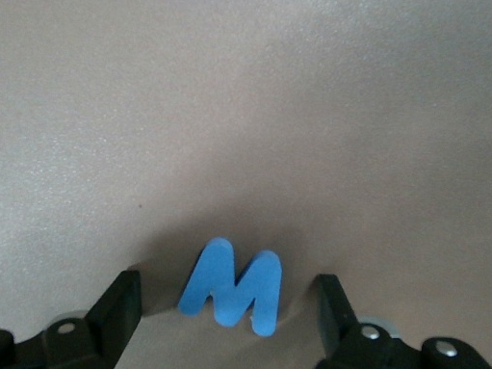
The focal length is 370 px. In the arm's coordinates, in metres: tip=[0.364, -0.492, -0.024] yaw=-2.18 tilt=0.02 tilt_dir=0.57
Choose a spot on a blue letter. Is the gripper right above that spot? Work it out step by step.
Blue letter: pixel (213, 277)
Where the gripper would land: (228, 298)
Error right in the image ~ -0.004 m
Error up in the image ~ 0.019 m
Image right, in the arm's axes = (cos(yaw), sin(yaw)) = (cos(-2.18), sin(-2.18)) = (-0.572, -0.820)
Image up, in the arm's axes = (-sin(yaw), cos(yaw)) = (0.820, -0.572)
Move = error right * image right + error up * image up = -0.004 * (-0.572, -0.820) + 0.019 * (0.820, -0.572) = (0.018, -0.008) m
Goal = tip + move = (0.364, -0.492) + (0.018, -0.008) = (0.382, -0.500) m
Distance to move = sqrt(0.018**2 + (-0.008)**2) = 0.01970 m
Lined up (within 0.02 m)? 0.01970 < 0.02, so yes
